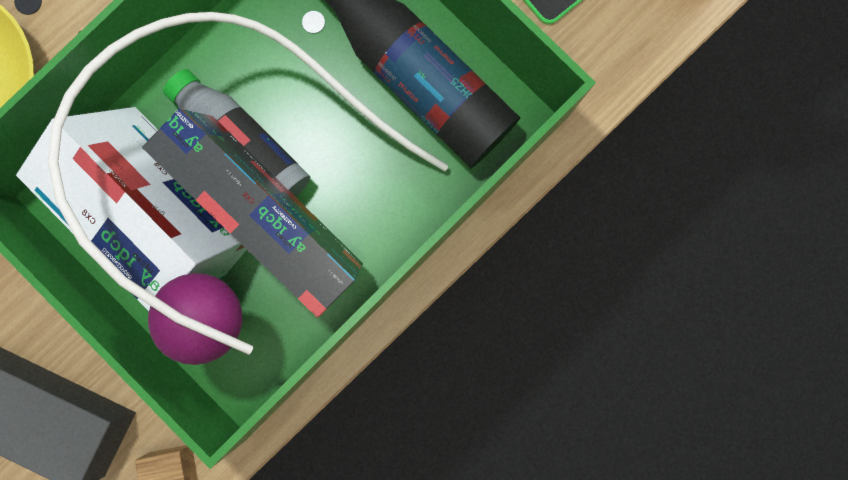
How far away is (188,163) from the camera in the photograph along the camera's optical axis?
0.58 meters

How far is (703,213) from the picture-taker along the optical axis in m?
1.36

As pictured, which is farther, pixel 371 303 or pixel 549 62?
pixel 549 62

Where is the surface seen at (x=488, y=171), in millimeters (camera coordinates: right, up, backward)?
(57, 60, -729)

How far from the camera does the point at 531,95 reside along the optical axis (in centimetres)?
73.5

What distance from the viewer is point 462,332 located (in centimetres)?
134.6

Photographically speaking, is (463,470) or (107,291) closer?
(107,291)

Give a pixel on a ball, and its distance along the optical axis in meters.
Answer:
(200, 307), 0.576 meters

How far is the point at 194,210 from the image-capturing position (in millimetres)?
656

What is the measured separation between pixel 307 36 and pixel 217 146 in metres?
0.20

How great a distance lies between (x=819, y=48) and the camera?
138.2 cm

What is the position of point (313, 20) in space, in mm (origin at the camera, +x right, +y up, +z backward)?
(-98, 196, -737)

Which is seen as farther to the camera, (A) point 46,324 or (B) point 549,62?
(A) point 46,324

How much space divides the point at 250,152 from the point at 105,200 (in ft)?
0.40

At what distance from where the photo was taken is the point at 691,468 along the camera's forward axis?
1.33m

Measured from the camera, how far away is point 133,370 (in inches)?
24.15

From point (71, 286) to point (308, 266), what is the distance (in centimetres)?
20.7

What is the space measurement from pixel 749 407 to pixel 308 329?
90.3 cm
